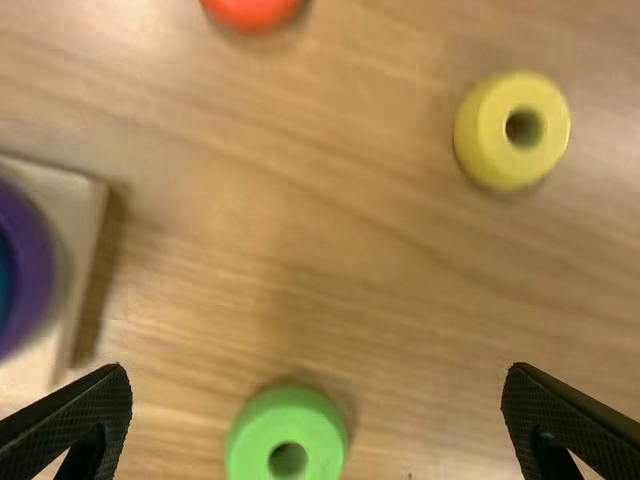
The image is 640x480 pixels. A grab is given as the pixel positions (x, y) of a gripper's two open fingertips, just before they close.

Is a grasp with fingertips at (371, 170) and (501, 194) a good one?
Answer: No

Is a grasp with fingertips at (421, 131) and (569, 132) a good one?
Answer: Yes

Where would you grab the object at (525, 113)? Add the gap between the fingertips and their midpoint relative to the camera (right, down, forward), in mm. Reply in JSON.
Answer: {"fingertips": [[481, 59], [513, 210]], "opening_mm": 70, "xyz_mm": [84, -48, 176]}

